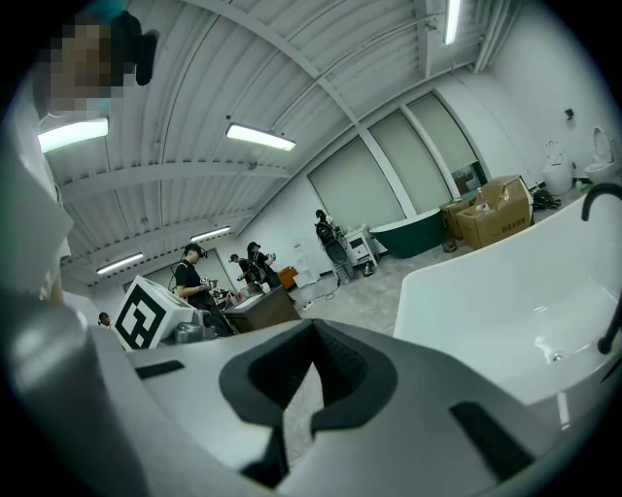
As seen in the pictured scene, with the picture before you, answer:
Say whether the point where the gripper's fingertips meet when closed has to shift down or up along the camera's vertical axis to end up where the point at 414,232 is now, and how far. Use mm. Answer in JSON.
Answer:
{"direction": "up", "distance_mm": 309}

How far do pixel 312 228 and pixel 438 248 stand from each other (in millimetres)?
2851

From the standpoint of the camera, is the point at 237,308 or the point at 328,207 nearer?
the point at 237,308

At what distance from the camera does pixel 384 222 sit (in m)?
3.060

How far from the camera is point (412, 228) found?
2117 mm

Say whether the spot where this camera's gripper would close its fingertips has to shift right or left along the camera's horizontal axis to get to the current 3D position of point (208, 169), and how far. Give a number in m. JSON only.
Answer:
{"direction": "left", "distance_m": 1.654}

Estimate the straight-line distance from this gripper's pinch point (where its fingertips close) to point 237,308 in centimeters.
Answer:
161.9

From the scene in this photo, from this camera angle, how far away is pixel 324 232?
275.7cm

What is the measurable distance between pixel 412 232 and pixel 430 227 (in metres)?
0.315

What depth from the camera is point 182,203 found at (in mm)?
2392

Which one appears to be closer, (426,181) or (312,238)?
(426,181)

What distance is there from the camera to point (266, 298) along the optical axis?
134.3cm

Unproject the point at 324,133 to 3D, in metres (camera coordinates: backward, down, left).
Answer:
(-2.718, -2.486, -0.249)

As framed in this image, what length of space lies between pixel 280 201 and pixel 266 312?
11.481 feet

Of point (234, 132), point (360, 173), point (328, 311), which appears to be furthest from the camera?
point (360, 173)

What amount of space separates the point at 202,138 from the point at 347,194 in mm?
2964

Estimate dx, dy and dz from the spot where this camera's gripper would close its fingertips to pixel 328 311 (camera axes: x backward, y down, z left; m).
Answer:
(-1.962, 0.877, -0.248)

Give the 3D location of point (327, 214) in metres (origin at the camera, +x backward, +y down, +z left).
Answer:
(-3.673, -0.866, -0.366)

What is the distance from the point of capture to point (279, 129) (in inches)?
81.48

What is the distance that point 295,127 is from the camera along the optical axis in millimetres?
2199

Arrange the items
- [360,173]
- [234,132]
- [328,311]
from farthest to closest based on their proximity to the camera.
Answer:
1. [360,173]
2. [328,311]
3. [234,132]

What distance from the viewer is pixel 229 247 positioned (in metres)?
5.228

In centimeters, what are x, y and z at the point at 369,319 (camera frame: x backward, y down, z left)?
(-143.4, 77.0, -61.2)

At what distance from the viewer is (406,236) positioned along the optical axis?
2.193m

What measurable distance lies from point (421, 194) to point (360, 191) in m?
1.299

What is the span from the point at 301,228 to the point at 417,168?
121.32 inches
